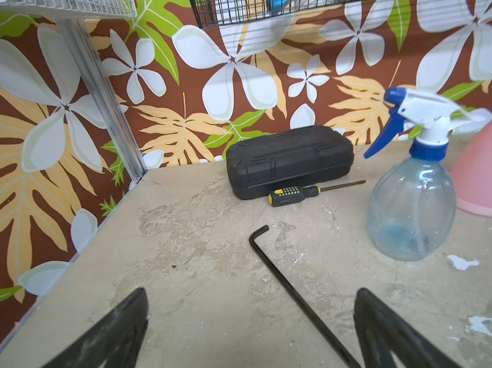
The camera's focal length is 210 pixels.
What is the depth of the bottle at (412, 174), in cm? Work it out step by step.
True size ≈ 18.3 cm
Endpoints: (388, 255), (437, 95)
Apparent size = sqrt((437 - 388)^2 + (255 - 95)^2) = 167 px
Depth = focal length * true size / apparent size = 210 * 18.3 / 167 = 23.0 cm
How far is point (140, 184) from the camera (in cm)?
51.9
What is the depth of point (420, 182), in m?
0.22
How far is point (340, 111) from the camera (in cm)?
52.5
